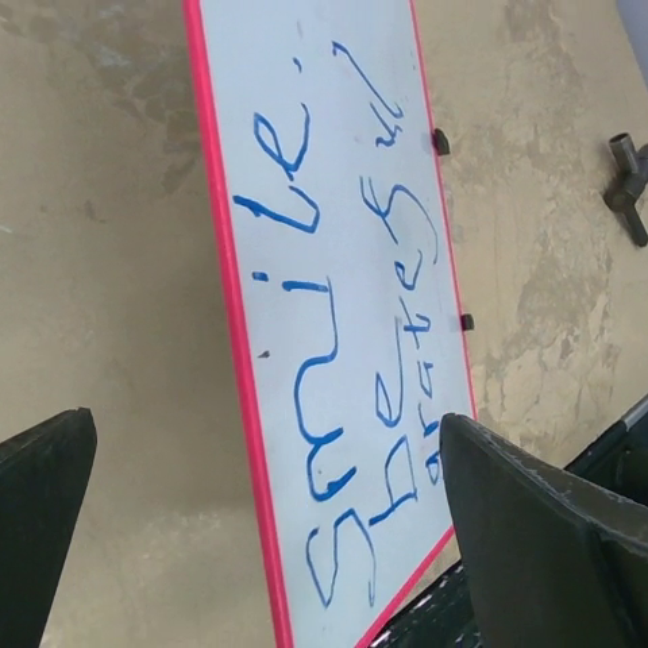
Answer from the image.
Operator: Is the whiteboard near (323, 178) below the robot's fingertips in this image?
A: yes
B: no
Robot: B
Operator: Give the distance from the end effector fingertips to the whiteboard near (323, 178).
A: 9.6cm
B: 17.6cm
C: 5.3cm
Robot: B
